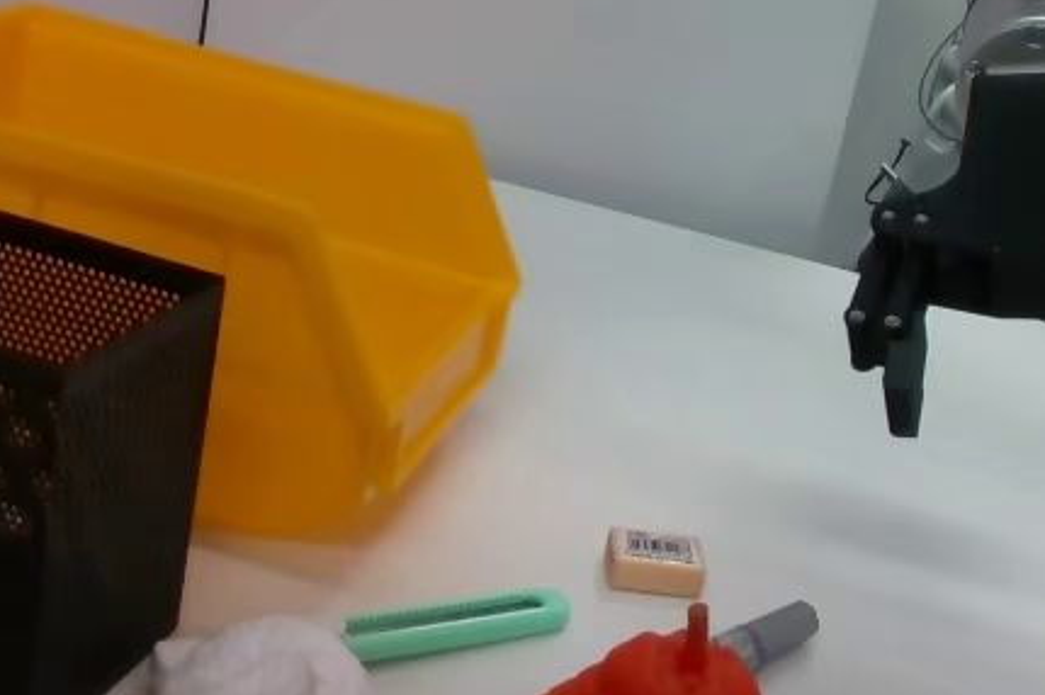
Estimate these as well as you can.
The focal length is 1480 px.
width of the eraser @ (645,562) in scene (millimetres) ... 21
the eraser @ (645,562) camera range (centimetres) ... 49.3
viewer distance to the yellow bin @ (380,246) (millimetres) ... 576
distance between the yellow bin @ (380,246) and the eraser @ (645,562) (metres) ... 0.168
